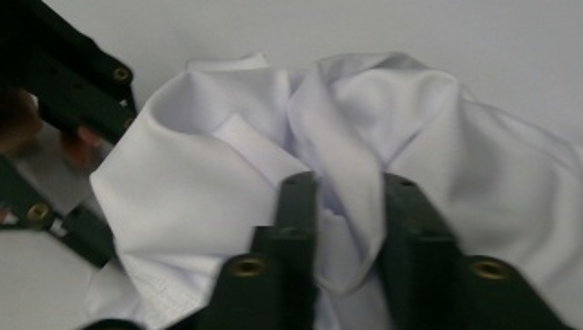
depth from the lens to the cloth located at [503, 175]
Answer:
12.2 centimetres
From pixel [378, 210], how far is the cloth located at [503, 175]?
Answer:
5.4 centimetres
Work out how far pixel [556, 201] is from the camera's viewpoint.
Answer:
12.1 centimetres
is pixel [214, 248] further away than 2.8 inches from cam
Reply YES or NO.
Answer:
YES
